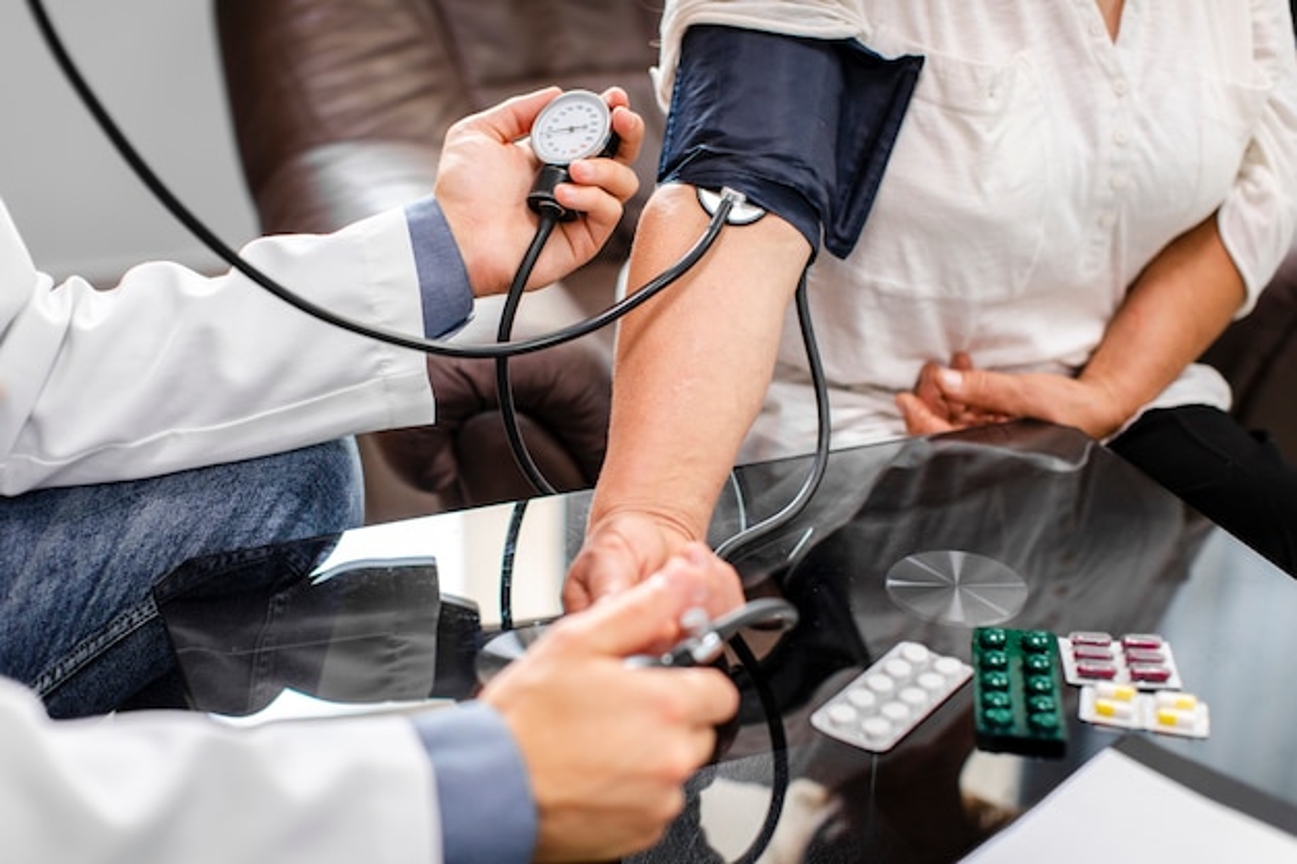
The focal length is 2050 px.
(1) What does the blood pressure cuff located at <788, 125> measure across, in centimetres?
Solution: roughly 14.0 cm
(2) Measure the width of the metal gauge ring located at <572, 129> from the image. (in centimetres)
Solution: roughly 5.3 cm
(3) gripper aperture needed for the green capsule blister pack located at <1018, 693>, in centimetres?
Solution: roughly 4.6 cm
(4) For a two-finger grasp, how wide is the blister pack of pill located at <891, 697>, in centimetres?
Solution: roughly 3.9 cm
(5) Is it the blood pressure cuff located at <788, 125> or the blister pack of pill located at <891, 697> that's farther from the camera?
Solution: the blood pressure cuff
(6) the green capsule blister pack located at <1018, 693> or the metal gauge ring located at <572, 129> nearer to camera
Solution: the green capsule blister pack
